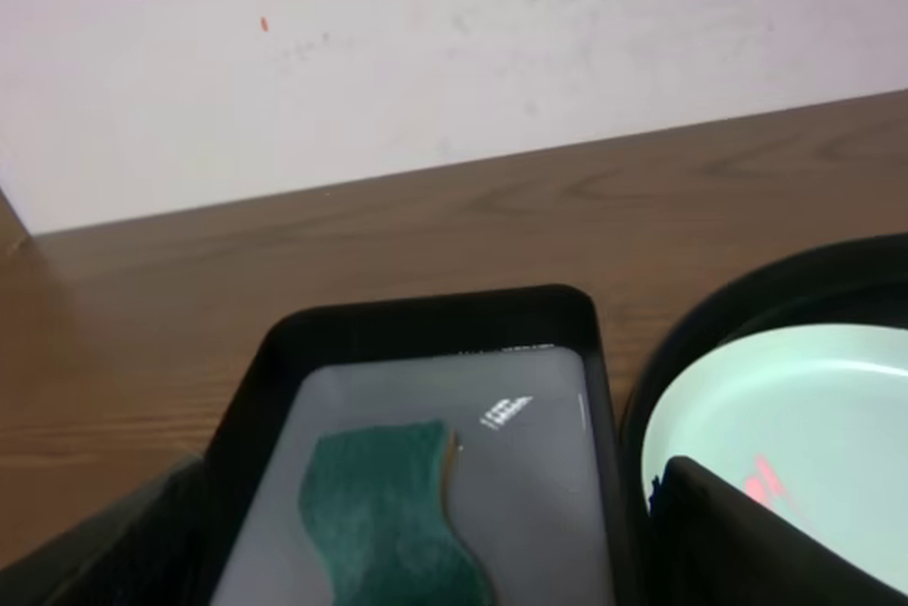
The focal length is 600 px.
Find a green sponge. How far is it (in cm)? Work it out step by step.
Location: (398, 560)
Edges: (313, 542), (442, 511)
Size in the image = √((442 - 313)² + (542 - 511)²) = 133 px
Physical size ≈ 5.5 cm
Depth = focal length × physical size / size in the image = 600 × 5.5 / 133 = 24.8 cm
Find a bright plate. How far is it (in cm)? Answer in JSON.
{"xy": [851, 420], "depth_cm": 26.3}
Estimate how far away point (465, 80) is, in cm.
56.2
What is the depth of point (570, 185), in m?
0.521
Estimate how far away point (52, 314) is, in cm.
51.7
